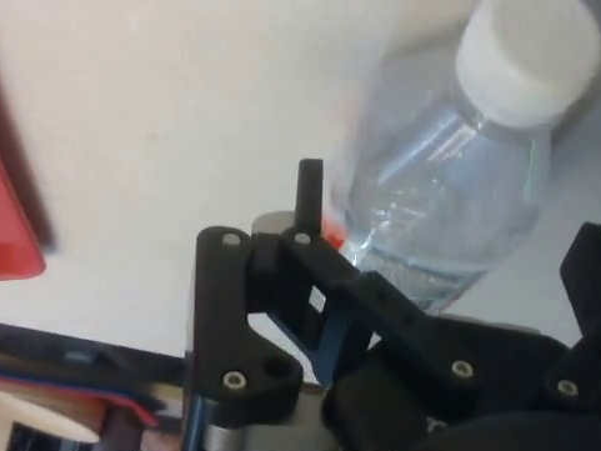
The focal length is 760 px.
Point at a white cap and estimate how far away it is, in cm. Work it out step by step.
Pixel: (529, 55)
Endpoints: (456, 63), (599, 63)
Apparent span = 599 - 456 = 143 px
Physical span ≈ 3.3 cm
Depth = focal length · physical span / apparent span = 760 · 3.3 / 143 = 17.5 cm
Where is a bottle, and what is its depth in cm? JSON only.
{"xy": [442, 200], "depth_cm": 22.0}
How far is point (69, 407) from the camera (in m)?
1.247
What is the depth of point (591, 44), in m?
0.176
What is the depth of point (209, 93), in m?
0.276
